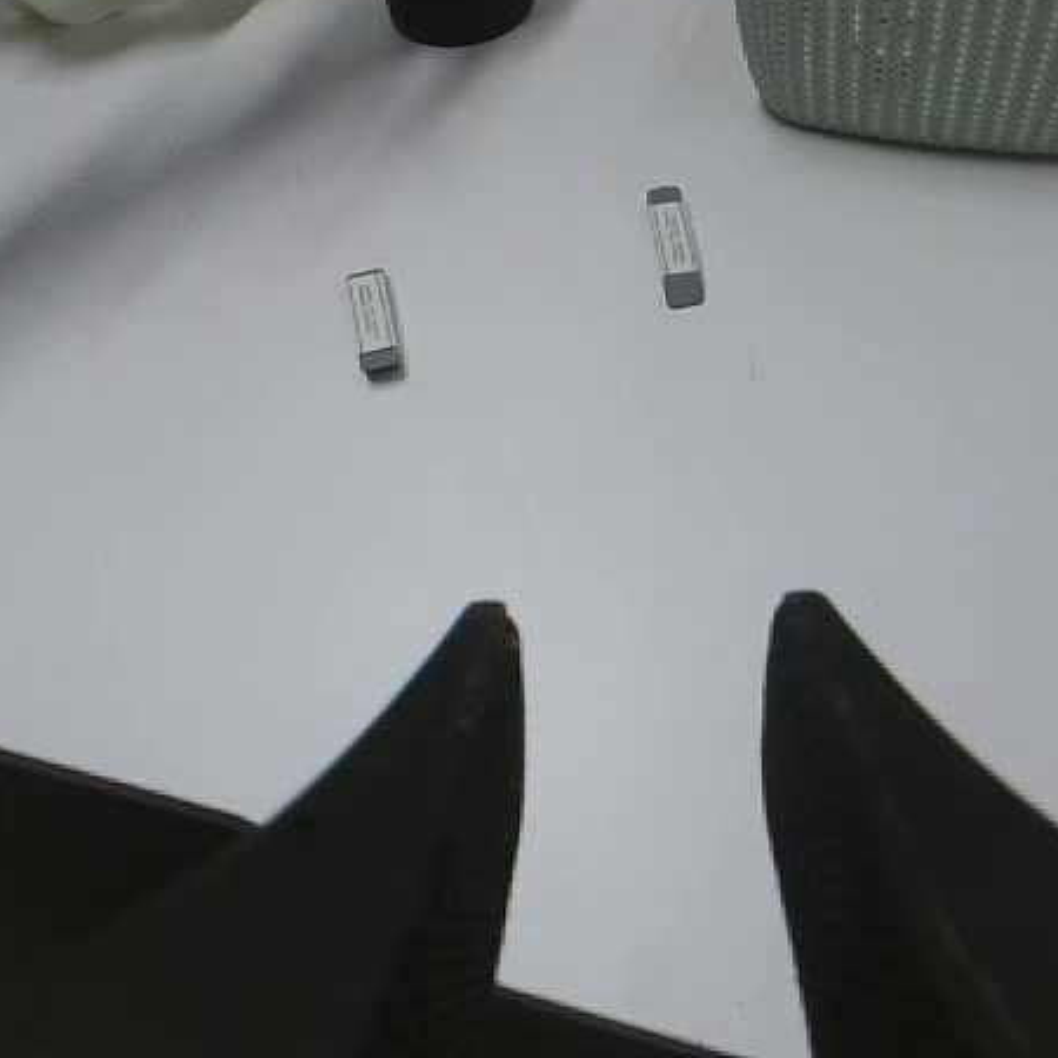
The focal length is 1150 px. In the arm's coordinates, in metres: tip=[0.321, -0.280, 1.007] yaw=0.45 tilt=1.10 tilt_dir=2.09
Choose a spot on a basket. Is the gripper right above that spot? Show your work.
Basket: pixel (1007, 41)
Spot straight below the gripper: below the image
Gap right in the image ≈ 0.126 m
Gap up in the image ≈ 0.342 m
Image right, in the arm's axes = (cos(yaw), sin(yaw)) = (cos(0.45), sin(0.45)) = (0.900, 0.435)
Image up, in the arm's axes = (-sin(yaw), cos(yaw)) = (-0.435, 0.900)
Move = gap right × image right + gap up × image up = 0.126 × (0.900, 0.435) + 0.342 × (-0.435, 0.900) = (-0.035, 0.363) m
Target = tip + move = (0.321, -0.280) + (-0.035, 0.363) = (0.286, 0.083) m
Distance to move = √((-0.035)² + 0.363²) = 0.365 m
Lined up (within 0.02 m)? 0.365 ≥ 0.02, so no
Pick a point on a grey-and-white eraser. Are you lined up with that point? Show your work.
Grey-and-white eraser: pixel (678, 248)
Spot straight below the gripper: below the image
Gap right in the image ≈ -0.006 m
Gap up in the image ≈ 0.291 m
Image right, in the arm's axes = (cos(yaw), sin(yaw)) = (cos(0.45), sin(0.45)) = (0.900, 0.435)
Image up, in the arm's axes = (-sin(yaw), cos(yaw)) = (-0.435, 0.900)
Move = gap right × image right + gap up × image up = -0.006 × (0.900, 0.435) + 0.291 × (-0.435, 0.900) = (-0.132, 0.259) m
Target = tip + move = (0.321, -0.280) + (-0.132, 0.259) = (0.189, -0.021) m
Distance to move = √((-0.132)² + 0.259²) = 0.291 m
Lined up (within 0.02 m)? 0.291 ≥ 0.02, so no
